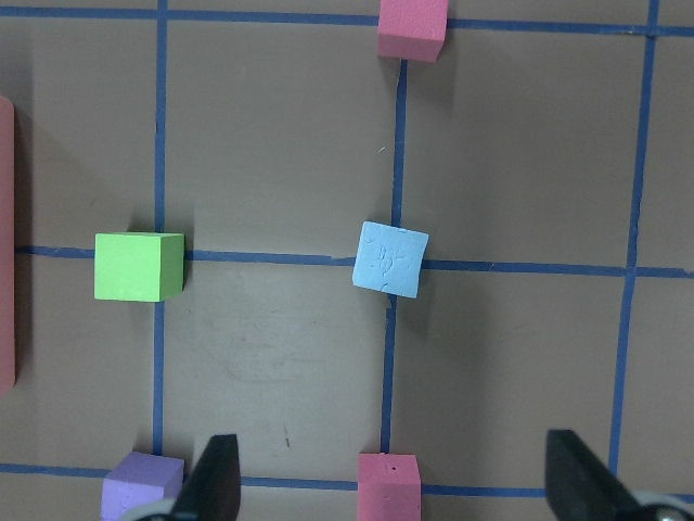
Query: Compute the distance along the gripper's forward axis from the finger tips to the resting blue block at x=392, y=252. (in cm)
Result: 30.5 centimetres
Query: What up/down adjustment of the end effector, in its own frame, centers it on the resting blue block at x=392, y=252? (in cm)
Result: Up by 3.5 centimetres
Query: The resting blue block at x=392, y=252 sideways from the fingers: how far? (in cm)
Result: Right by 2.6 centimetres
